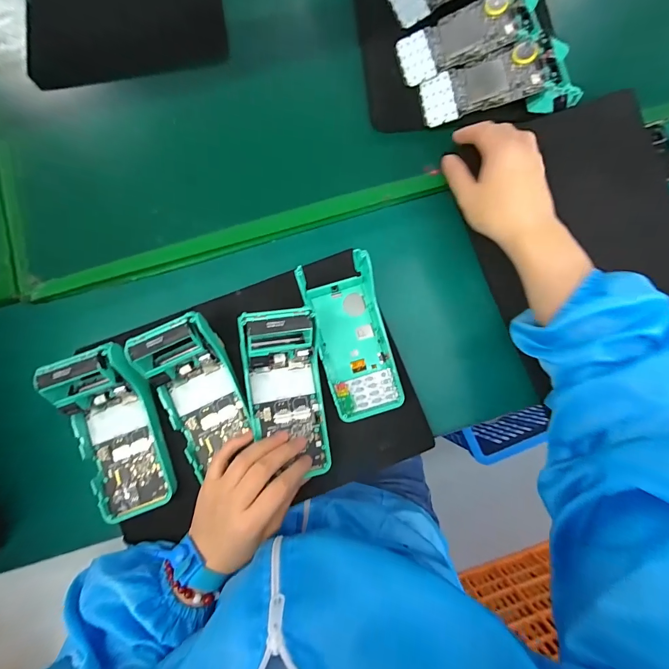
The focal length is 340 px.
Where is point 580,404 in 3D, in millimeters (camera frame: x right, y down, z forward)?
(206, 58, 288)

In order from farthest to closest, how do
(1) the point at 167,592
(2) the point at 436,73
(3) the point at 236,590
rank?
(2) the point at 436,73, (1) the point at 167,592, (3) the point at 236,590

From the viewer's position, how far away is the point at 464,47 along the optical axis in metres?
0.407

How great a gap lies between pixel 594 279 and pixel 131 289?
0.481 m

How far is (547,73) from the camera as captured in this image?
380 millimetres

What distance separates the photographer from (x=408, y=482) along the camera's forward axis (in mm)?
524

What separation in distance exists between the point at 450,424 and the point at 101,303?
0.452 m

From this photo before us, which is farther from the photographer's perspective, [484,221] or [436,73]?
[436,73]

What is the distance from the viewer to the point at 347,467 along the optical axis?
36.9 cm

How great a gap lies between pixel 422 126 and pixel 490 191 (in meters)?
0.156

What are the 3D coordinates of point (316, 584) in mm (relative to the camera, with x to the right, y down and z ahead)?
(-14, 186, 257)

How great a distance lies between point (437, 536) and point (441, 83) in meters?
0.589

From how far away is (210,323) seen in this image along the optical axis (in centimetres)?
38.1

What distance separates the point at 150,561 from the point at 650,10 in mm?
1133

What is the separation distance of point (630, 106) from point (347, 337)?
1.360 ft

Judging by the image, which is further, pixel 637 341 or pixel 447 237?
pixel 447 237

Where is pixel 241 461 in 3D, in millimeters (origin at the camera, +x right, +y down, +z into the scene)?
(-88, 120, 327)

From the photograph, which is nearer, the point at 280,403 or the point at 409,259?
the point at 280,403

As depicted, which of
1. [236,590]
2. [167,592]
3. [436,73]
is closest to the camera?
[236,590]

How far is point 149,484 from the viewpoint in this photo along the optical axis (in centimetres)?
36.2

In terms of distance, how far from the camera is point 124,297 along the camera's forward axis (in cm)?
42.3

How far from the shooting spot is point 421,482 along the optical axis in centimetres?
54.0

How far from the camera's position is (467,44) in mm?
406
